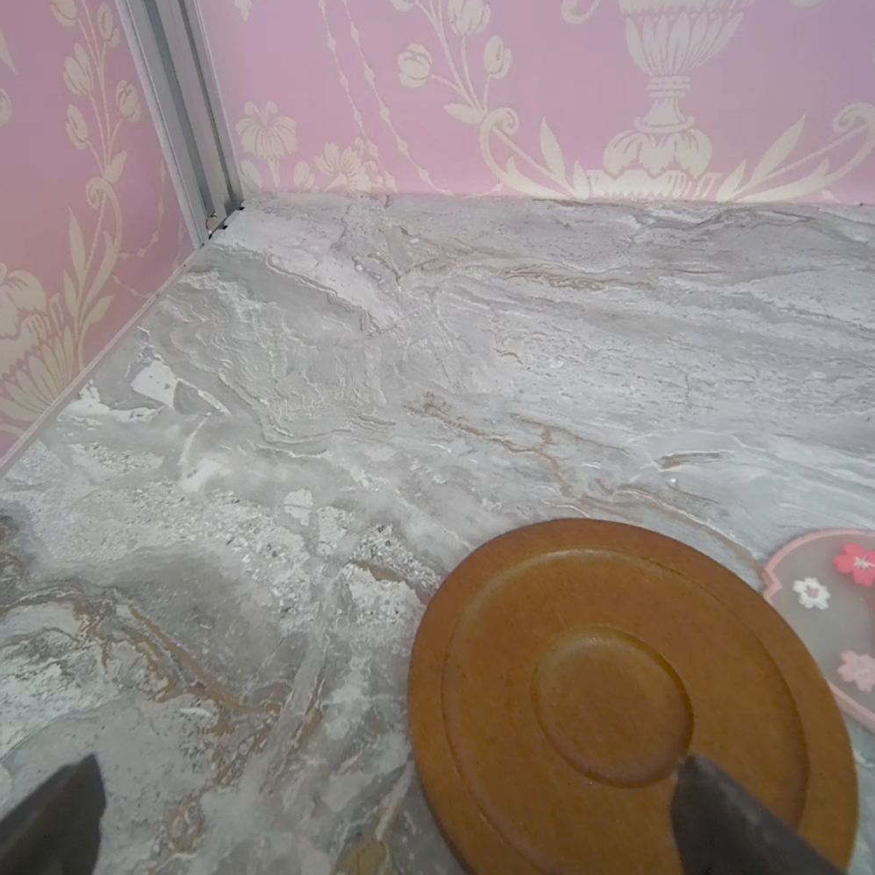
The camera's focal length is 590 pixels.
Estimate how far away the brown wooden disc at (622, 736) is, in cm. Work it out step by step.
True span ≈ 10.7 cm
Edge pixels: (462, 860), (780, 616)
Span in the image = √((780 − 462)² + (860 − 616)²) = 401 px
Depth = focal length × true span ÷ span in the image = 590 × 10.7 ÷ 401 = 15.7 cm
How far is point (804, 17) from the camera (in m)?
0.319
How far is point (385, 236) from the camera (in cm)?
36.4
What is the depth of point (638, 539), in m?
0.187
